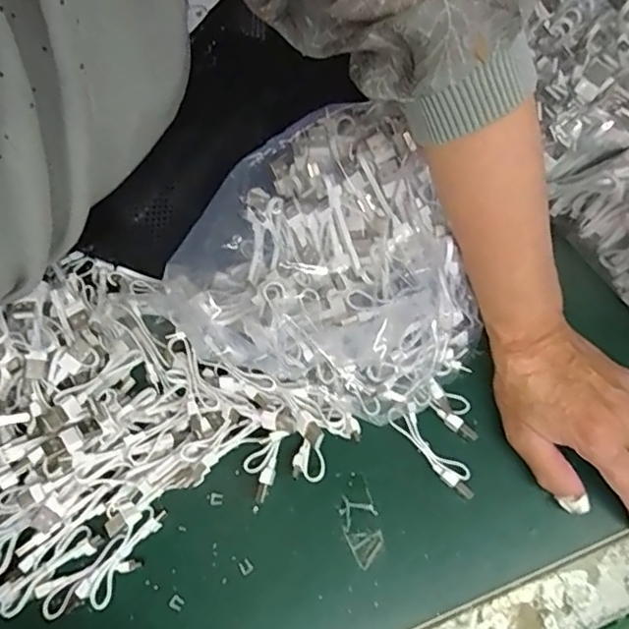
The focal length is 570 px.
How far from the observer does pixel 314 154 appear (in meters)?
0.368

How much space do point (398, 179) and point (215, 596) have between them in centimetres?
28.6

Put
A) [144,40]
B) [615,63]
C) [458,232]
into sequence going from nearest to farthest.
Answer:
[144,40] → [458,232] → [615,63]

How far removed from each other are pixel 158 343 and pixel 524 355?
9.71 inches

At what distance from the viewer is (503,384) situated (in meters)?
0.369

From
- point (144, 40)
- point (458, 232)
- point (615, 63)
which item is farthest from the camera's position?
point (615, 63)

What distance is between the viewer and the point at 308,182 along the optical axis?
0.362 m

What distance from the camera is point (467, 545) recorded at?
0.362 metres

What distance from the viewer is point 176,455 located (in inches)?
14.37

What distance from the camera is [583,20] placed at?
378mm

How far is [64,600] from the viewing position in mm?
355

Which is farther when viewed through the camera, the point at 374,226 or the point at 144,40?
the point at 374,226

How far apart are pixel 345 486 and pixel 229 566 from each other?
9.0cm

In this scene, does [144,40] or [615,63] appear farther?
[615,63]

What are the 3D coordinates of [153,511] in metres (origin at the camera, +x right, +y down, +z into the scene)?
(-0.106, 0.130, 0.374)

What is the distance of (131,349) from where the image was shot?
392mm

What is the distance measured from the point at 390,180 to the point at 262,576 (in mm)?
264

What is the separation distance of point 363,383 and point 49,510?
207 mm

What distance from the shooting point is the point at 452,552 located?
0.361 metres

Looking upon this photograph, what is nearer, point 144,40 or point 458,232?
point 144,40

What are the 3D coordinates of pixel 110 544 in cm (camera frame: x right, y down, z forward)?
(-13.0, 14.7, 36.3)

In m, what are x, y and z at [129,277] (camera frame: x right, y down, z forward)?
(-0.135, -0.027, 0.413)

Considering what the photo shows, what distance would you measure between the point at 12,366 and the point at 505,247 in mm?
310
